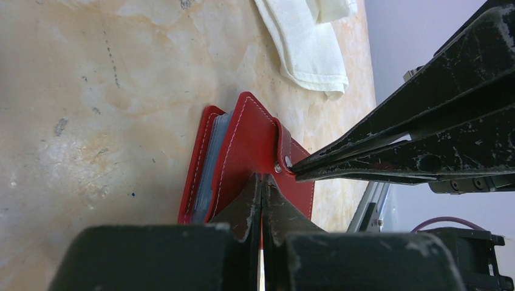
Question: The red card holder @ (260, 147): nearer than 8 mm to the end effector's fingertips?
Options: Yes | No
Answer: No

